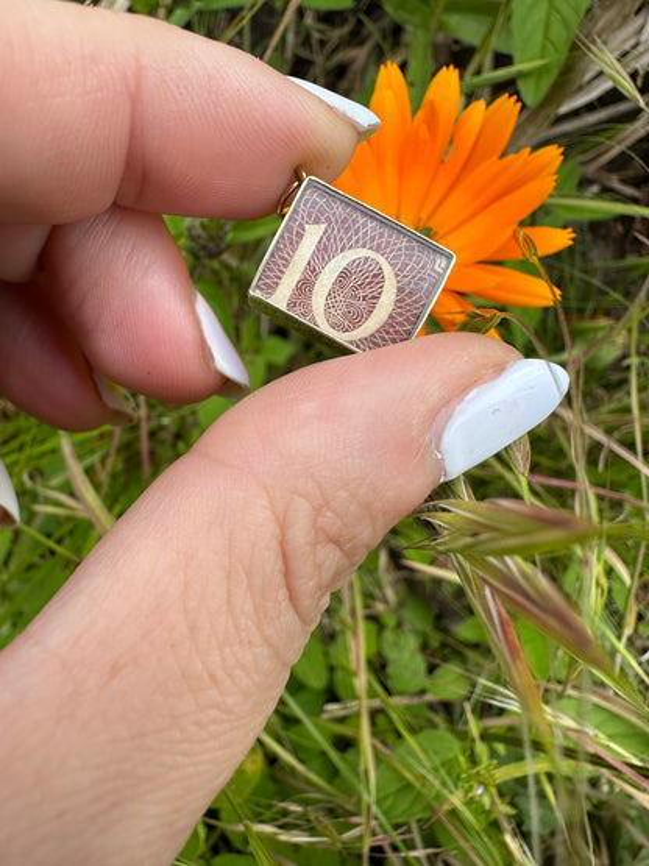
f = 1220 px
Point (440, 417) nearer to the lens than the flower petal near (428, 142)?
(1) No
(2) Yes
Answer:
2
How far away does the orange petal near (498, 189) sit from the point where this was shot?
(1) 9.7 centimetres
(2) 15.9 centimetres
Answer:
2
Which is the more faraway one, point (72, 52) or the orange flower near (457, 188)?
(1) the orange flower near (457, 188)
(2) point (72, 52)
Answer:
1
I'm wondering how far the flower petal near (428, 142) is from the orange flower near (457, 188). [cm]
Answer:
0.8 centimetres
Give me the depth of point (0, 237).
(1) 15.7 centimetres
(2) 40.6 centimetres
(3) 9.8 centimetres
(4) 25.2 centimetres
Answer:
1
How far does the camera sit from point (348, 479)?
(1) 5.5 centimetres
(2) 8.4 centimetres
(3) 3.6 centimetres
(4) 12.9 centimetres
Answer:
4
